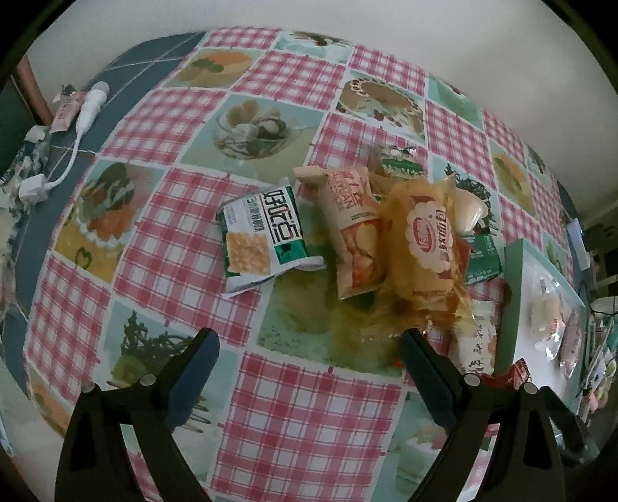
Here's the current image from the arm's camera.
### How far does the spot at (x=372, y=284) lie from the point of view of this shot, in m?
Looks like 0.150 m.

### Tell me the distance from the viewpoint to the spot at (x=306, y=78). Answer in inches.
The spot at (x=306, y=78) sits about 9.4 in away.

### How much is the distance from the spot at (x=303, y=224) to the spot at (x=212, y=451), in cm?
Around 19.1 cm.

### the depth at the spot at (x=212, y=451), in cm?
I'd estimate 12.5 cm.

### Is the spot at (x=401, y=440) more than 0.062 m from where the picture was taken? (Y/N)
Y

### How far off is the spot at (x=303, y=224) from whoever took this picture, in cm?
I'd estimate 18.2 cm.

